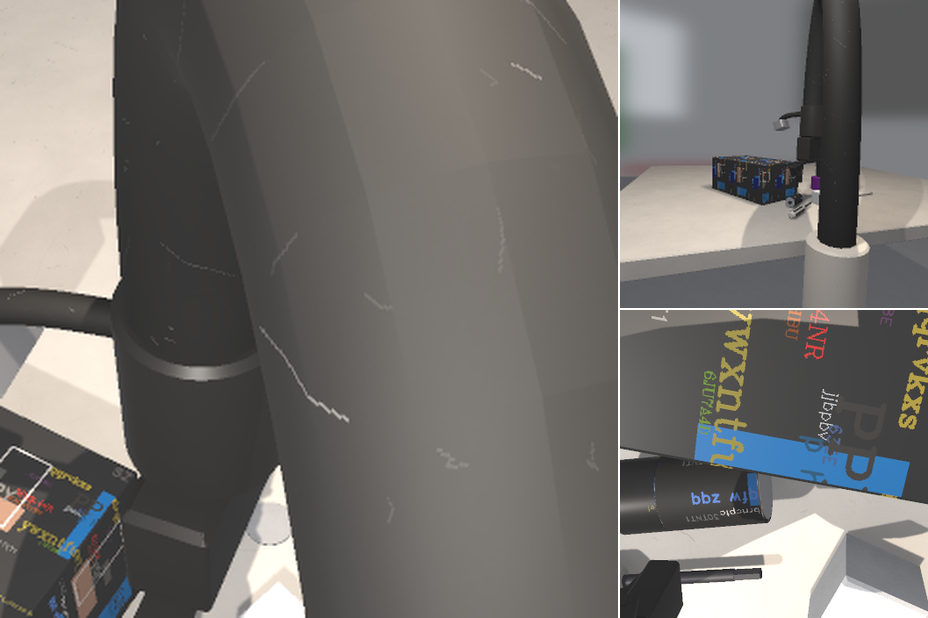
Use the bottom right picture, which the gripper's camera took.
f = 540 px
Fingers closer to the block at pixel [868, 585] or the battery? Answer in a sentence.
Comparing the battery with the block at pixel [868, 585], the fingertips are nearer to the block.
